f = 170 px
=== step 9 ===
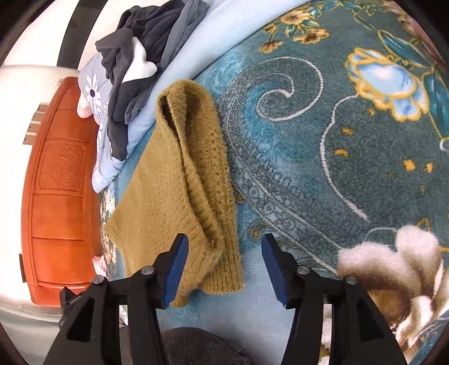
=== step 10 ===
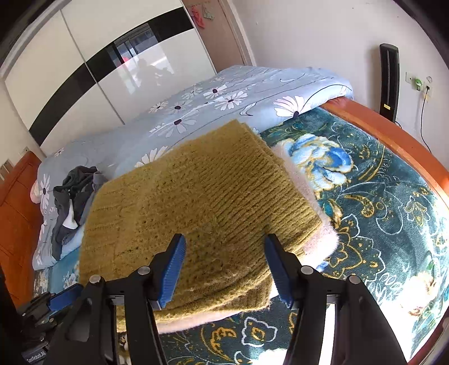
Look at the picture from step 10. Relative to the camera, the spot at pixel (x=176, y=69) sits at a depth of 129.0 cm.
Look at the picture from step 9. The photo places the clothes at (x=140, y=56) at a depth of 21.0 cm.
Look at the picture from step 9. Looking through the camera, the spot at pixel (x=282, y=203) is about 13.7 cm away.
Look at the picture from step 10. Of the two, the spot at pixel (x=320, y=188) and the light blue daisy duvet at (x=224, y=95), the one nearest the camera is the spot at pixel (x=320, y=188).
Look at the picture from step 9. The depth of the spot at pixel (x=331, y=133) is 11.0 cm.
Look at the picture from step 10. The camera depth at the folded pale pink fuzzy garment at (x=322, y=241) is 14.7 cm.
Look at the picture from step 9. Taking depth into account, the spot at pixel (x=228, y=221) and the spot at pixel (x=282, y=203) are 5.2 cm apart.
